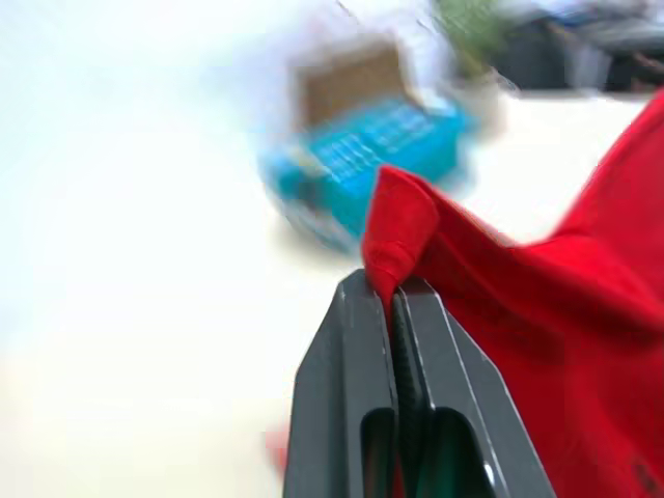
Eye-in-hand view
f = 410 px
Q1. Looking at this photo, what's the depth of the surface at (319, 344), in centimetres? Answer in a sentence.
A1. From where the picture was taken, the surface at (319, 344) is about 6.9 centimetres away.

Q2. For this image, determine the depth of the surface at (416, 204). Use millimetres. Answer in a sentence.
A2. The estimated depth of the surface at (416, 204) from the camera is 88 millimetres.

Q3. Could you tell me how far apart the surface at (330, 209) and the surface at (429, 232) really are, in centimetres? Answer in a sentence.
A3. From the surface at (330, 209) to the surface at (429, 232) it is 33.3 centimetres.

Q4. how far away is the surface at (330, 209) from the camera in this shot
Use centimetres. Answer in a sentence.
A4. In this image, the depth of the surface at (330, 209) is roughly 41.7 centimetres.

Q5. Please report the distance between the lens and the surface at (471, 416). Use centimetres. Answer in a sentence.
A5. From where the picture was taken, the surface at (471, 416) is about 5.8 centimetres away.

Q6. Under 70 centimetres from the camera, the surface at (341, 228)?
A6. yes

